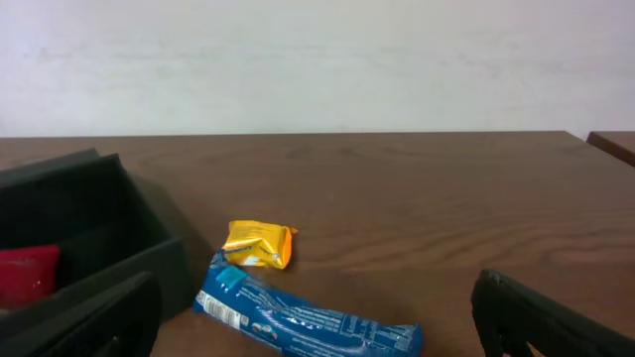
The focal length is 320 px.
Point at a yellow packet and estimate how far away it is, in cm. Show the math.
Location: (256, 247)
Opposite edges: (228, 239), (290, 250)
Apparent size = √((290 − 228)² + (250 − 239)²) = 63 px
Actual size ≈ 6.1 cm
Depth = focal length × actual size ÷ apparent size = 320 × 6.1 ÷ 63 = 31.0 cm
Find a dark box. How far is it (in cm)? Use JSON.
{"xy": [73, 206], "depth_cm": 34.4}
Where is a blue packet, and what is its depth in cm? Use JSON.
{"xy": [303, 330], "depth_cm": 22.2}
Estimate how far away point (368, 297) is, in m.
0.29
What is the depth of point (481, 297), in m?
0.09
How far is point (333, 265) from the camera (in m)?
0.32
